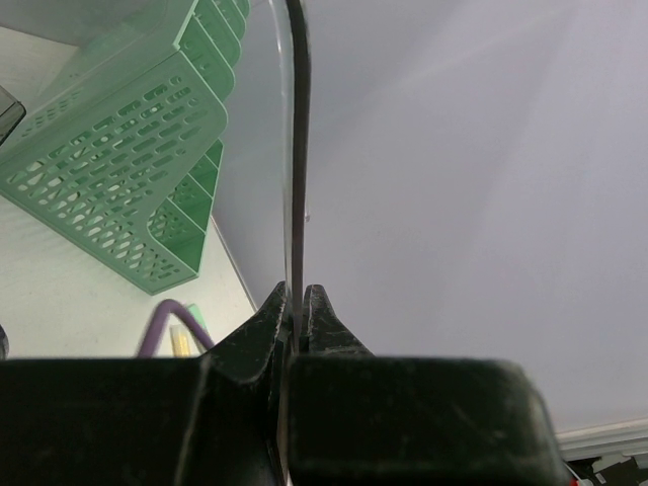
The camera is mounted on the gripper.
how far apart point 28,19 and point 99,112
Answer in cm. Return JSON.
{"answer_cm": 30.2}

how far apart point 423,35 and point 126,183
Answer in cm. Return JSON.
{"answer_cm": 55.7}

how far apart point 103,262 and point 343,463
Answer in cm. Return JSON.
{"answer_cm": 57.2}

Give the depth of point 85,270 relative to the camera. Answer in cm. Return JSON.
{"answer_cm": 49.7}

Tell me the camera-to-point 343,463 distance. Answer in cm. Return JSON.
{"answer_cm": 2.9}

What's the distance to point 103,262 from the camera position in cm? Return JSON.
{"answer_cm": 52.5}

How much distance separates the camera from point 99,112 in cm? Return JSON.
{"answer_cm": 37.0}

